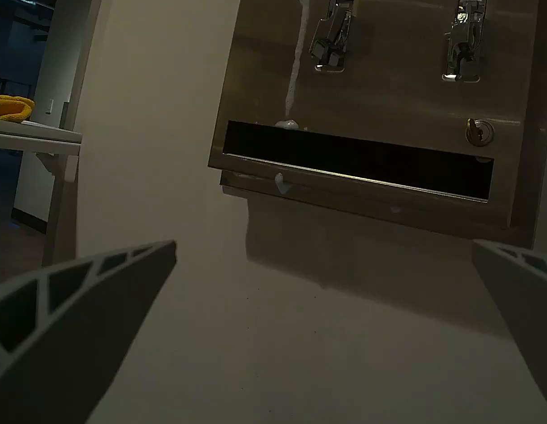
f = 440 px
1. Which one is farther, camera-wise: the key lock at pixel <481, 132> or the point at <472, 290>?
point at <472, 290>
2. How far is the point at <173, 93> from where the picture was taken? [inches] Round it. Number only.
23
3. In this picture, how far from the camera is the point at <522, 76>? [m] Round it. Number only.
0.31
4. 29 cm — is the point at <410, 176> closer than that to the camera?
no
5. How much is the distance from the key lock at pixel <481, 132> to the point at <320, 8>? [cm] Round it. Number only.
20
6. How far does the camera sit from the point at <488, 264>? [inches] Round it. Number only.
4
